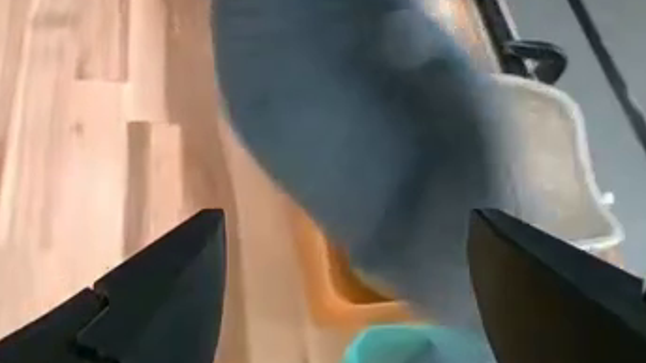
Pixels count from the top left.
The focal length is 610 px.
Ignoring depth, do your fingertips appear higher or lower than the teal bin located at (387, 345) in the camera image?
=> higher
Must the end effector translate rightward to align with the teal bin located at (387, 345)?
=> yep
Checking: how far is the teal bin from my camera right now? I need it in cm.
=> 40.6
